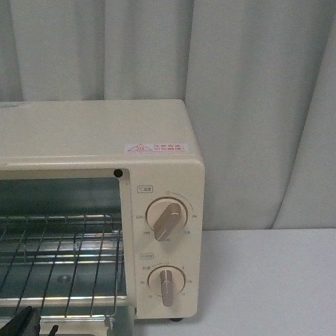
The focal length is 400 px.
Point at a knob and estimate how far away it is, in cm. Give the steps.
Location: (167, 219)
Edges: (151, 226), (181, 204)
Size in the image = √((181 − 151)² + (226 − 204)²) = 37 px
Physical size ≈ 3.4 cm
Depth = focal length × physical size / size in the image = 400 × 3.4 / 37 = 36.8 cm
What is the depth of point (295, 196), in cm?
56.8
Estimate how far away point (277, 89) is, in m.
0.493
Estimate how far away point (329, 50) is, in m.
0.441
